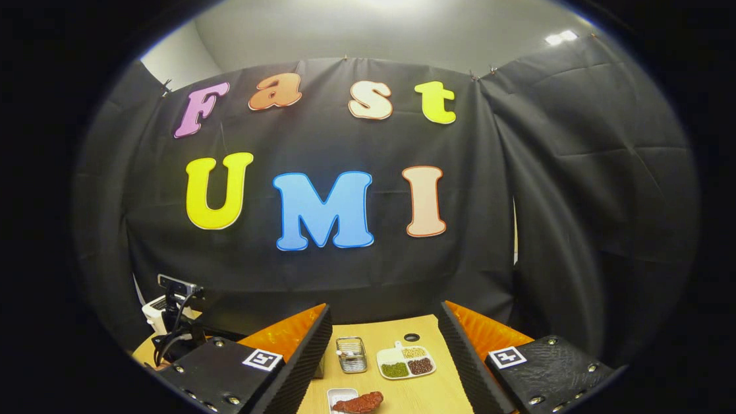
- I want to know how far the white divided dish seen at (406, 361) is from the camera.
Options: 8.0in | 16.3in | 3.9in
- 16.3in
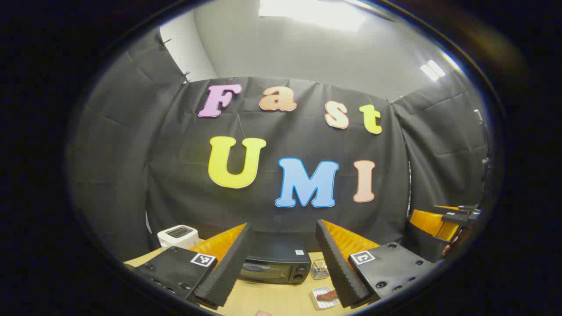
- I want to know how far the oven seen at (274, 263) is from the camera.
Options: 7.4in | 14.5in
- 14.5in
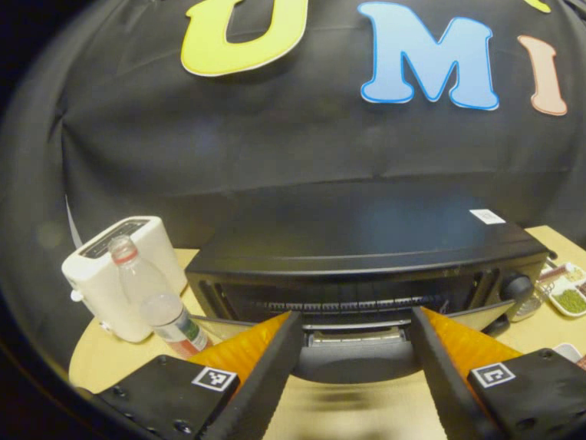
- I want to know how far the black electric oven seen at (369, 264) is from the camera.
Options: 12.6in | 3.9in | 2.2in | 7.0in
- 7.0in
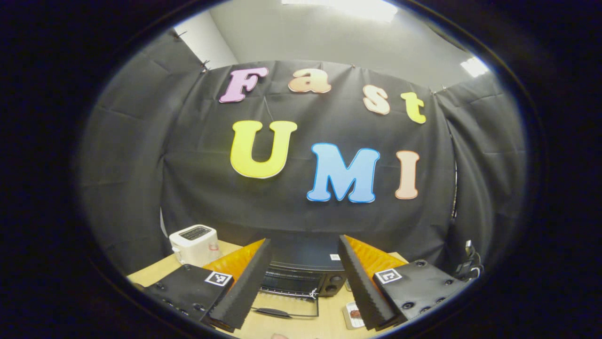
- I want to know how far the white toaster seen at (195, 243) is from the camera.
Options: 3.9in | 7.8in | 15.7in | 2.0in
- 15.7in
